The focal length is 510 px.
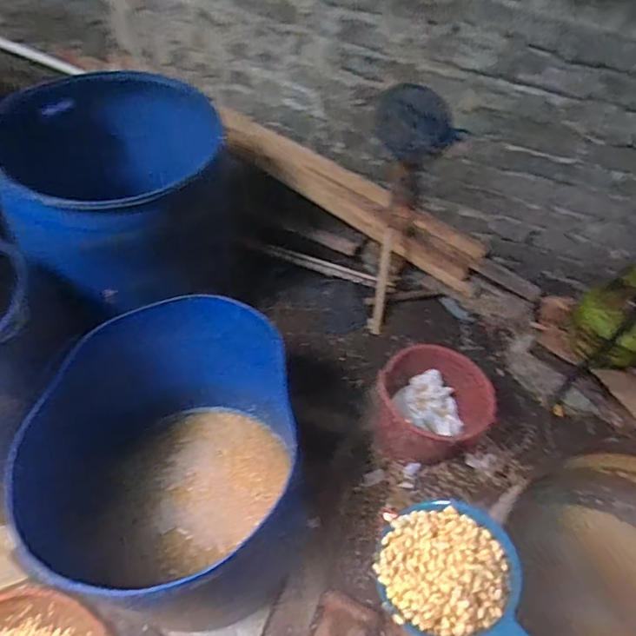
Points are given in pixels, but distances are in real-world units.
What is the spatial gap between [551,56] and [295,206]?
0.94m

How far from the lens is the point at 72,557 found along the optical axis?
129.8 cm

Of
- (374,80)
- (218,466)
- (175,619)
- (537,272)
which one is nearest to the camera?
(175,619)

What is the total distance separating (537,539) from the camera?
41.60 inches

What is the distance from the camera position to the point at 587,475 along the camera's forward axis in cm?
102.6

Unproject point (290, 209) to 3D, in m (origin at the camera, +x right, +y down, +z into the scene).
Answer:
(-0.103, -0.405, 1.896)

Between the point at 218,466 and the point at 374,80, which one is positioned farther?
the point at 374,80

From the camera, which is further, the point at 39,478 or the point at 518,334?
the point at 518,334

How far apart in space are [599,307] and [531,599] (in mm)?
959

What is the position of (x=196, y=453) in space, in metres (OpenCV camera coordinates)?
(-0.355, 0.396, 1.483)

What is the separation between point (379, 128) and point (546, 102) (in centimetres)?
52.5

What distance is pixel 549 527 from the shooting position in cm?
103.2

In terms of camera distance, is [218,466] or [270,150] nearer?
[218,466]

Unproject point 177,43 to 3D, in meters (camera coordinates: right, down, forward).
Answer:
(-0.488, -0.957, 1.761)

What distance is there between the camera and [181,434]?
149.7cm

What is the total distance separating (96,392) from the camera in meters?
1.40

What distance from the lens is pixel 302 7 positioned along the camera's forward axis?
149.3 cm

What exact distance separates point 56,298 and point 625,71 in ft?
5.04

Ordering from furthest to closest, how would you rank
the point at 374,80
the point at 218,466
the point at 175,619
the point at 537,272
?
the point at 537,272 → the point at 374,80 → the point at 218,466 → the point at 175,619

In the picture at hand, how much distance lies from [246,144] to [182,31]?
417 mm

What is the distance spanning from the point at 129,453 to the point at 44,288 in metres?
0.51

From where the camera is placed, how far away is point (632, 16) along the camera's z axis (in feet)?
3.83

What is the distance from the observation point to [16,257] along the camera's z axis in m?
1.06
